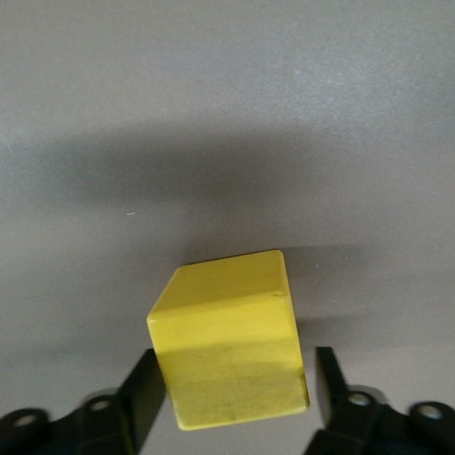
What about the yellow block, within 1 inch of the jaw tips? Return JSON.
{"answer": false}
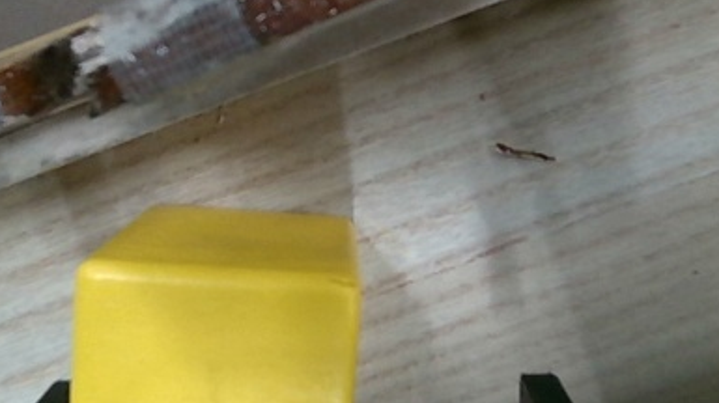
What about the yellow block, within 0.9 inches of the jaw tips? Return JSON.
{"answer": false}
